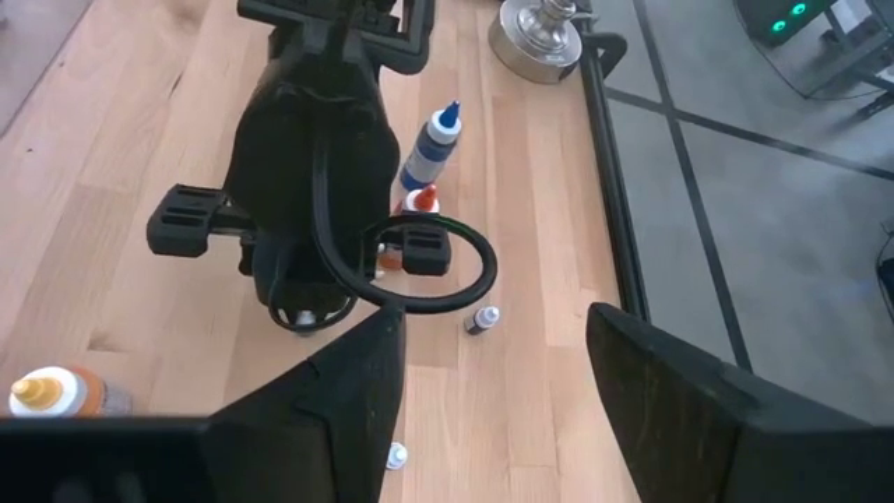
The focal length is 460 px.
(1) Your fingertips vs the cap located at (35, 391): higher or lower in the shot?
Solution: Higher.
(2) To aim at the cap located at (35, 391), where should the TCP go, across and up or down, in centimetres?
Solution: 20.9 centimetres to the left / 8.6 centimetres down.
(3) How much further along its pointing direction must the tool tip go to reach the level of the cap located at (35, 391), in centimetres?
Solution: 8.3 centimetres.
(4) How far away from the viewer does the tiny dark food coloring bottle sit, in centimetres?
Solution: 39.8 centimetres.
